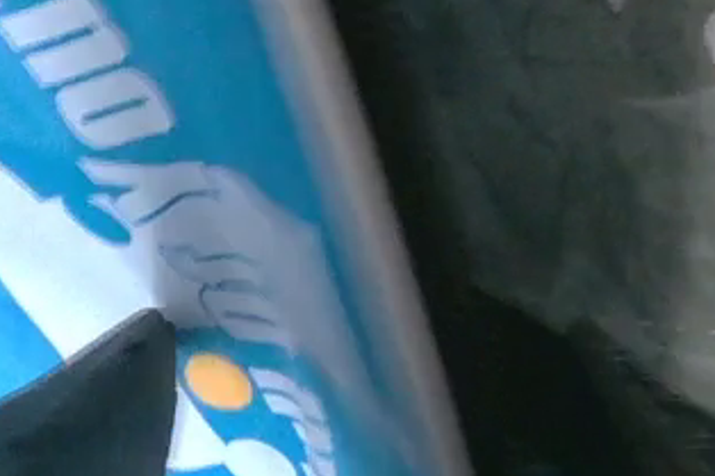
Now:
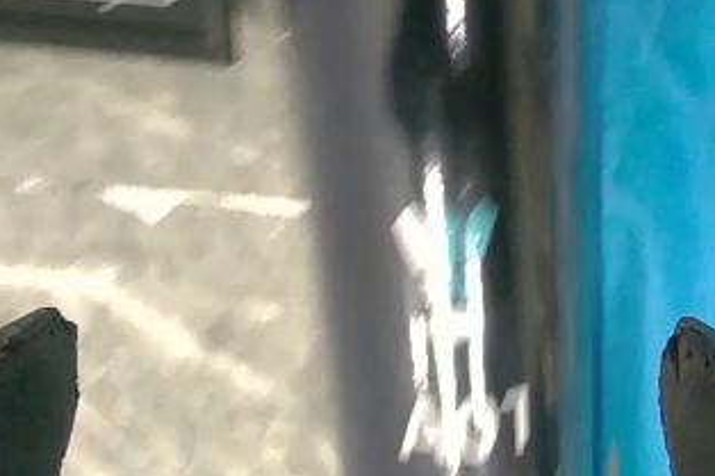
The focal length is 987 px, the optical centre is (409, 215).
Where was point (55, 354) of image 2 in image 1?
on the gripper
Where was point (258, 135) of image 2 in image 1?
out of view
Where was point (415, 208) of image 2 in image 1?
out of view
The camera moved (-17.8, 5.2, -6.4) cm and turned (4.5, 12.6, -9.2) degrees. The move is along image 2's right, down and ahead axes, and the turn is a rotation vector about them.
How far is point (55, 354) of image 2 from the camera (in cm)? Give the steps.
Match in image 1: it moves with the camera, so can't triangulate
Depth by eye ≈ 13.8 cm
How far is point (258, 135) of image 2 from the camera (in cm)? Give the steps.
Match in image 1: out of view, so can't triangulate
Depth by eye ≈ 28.5 cm
